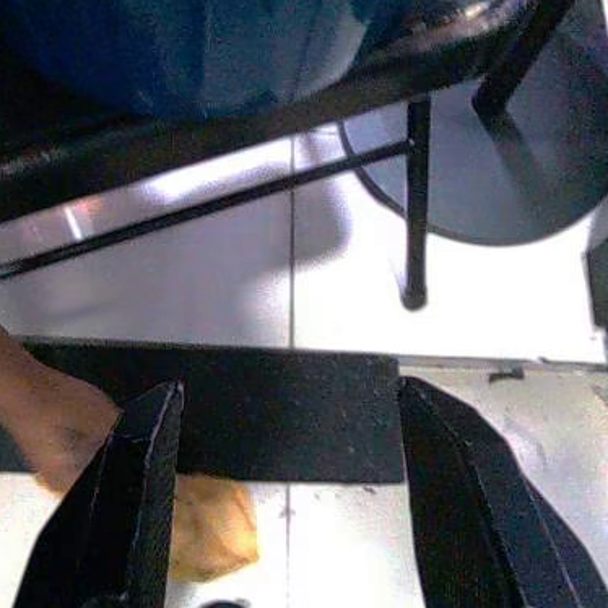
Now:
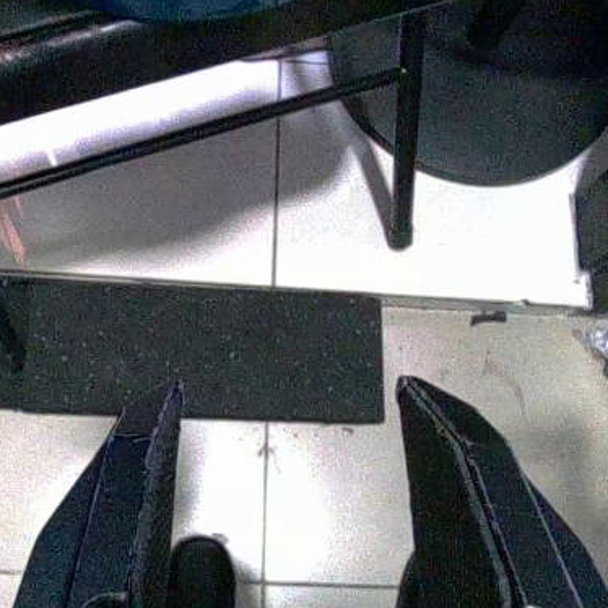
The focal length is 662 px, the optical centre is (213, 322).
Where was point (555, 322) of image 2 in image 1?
[573, 379]
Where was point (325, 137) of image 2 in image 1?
[340, 203]
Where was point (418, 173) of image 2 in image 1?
[430, 235]
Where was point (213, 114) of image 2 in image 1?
[230, 183]
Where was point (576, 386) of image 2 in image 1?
[599, 442]
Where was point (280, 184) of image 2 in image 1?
[296, 250]
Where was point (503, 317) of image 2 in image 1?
[520, 375]
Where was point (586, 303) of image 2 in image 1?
[603, 359]
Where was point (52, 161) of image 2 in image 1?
[78, 236]
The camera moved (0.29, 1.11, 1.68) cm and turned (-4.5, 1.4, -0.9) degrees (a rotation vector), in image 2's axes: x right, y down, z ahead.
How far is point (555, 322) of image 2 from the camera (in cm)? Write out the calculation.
Same point in image 1: (573, 379)
Lens distortion: small
With the camera's turn undone = (573, 379) rotated by (4.5, -1.4, 0.9) degrees = (550, 332)
Shift in y = 332 - 322 = 10 px
Pixels from centre = 332 - 322 = 10 px
Depth = (focal length * move down - pixels from centre * move ahead) / shift = (662 * 1.11 - 10 * 1.68) / 10 = (734.82 - 16.8) / 10 = 718.02 / 10 = 71.8 cm
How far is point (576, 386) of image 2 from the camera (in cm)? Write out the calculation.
Same point in image 1: (599, 442)
Lens distortion: small
With the camera's turn undone = (599, 442) rotated by (4.5, -1.4, 0.9) degrees = (572, 393)
Shift in y = 393 - 386 = 7 px, too small to triangulate
Depth: about 69.3 cm
